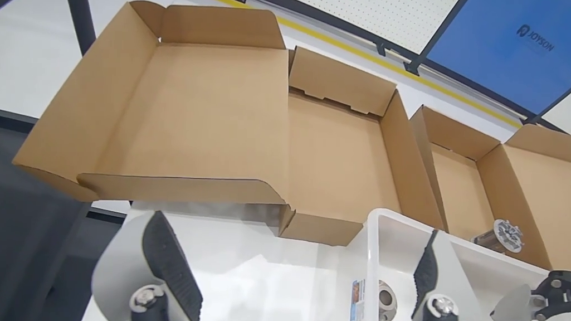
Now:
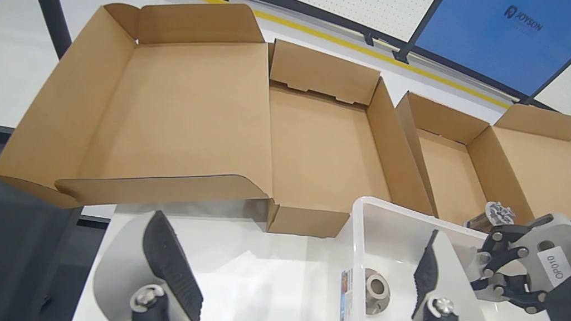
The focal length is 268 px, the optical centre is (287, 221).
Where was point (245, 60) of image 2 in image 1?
[266, 65]
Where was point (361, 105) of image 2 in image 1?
[375, 116]
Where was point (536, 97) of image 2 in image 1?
[544, 116]
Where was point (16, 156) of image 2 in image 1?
[38, 147]
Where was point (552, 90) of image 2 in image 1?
[559, 110]
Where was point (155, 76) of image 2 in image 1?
[176, 76]
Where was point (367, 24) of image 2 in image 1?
[380, 34]
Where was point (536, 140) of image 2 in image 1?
[545, 160]
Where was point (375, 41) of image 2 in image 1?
[387, 51]
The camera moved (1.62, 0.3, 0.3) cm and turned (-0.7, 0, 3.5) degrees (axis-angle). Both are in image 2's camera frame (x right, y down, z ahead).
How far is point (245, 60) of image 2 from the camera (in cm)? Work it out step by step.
Same point in image 1: (266, 65)
Lens distortion: small
Corrected for the turn = (266, 65) rotated by (0.7, 0, -3.5) degrees = (256, 62)
Parallax in x = 256 - 245 = 11 px
Pixels from centre = 256 - 287 = -31 px
Depth = (focal length · move right - pixels from centre · move ahead) / parallax = (268 · 1.62 - (-31) · 0.3) / 11 = (434.16 - (-9.3)) / 11 = 443.46 / 11 = 40.3 cm
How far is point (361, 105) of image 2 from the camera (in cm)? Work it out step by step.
Same point in image 1: (375, 116)
Lens distortion: small
Corrected for the turn = (375, 116) rotated by (0.7, 0, -3.5) degrees = (369, 107)
Parallax in x = 369 - 361 = 8 px, too small to triangulate
Estimated depth ≈ 52.1 cm
